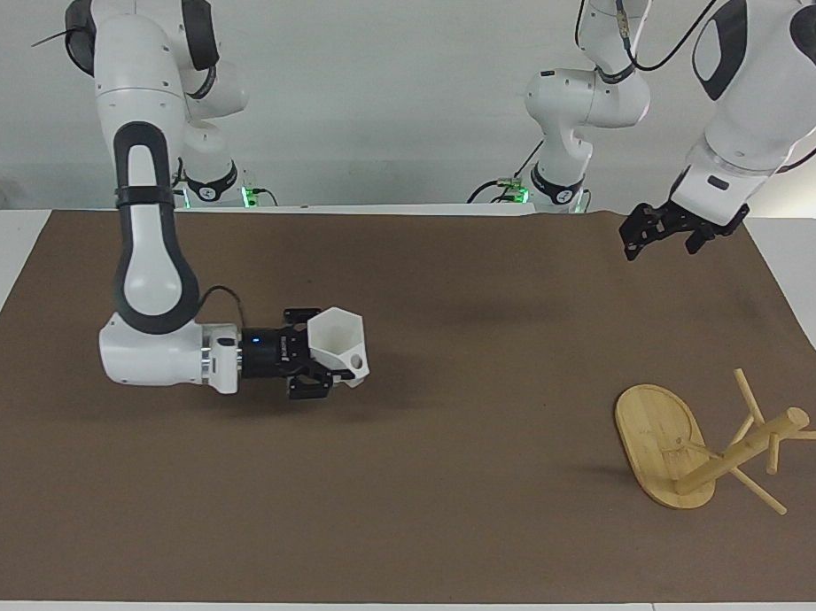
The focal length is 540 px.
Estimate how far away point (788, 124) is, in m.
0.516
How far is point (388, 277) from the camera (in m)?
1.139
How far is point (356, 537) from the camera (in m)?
0.835
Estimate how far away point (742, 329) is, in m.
1.077
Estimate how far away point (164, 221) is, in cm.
64.9
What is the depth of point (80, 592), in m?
0.783
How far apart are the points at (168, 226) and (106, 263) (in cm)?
58.6
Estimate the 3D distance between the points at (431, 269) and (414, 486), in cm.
46.7
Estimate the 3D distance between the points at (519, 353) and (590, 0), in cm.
65.2
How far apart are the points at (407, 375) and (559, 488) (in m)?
0.318
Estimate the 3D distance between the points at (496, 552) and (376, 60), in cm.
136.3
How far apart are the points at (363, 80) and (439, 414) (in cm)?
112.2
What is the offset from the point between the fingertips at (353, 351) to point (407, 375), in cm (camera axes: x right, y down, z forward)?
9.0, 5.4, 16.0
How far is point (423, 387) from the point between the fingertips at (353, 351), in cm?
20.4
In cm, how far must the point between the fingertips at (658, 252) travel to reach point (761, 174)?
21.0
